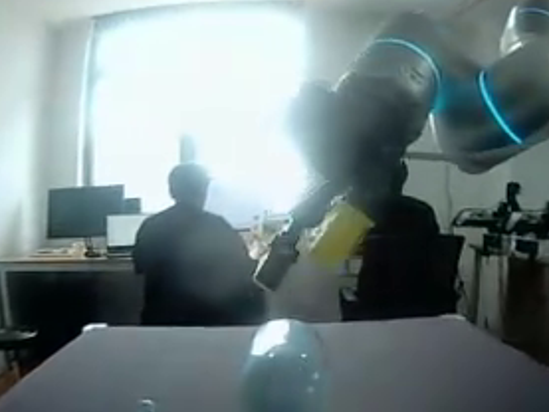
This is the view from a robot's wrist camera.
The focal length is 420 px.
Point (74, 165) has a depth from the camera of 8.9 feet.
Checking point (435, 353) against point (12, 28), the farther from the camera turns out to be point (12, 28).
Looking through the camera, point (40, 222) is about 8.5 feet away.
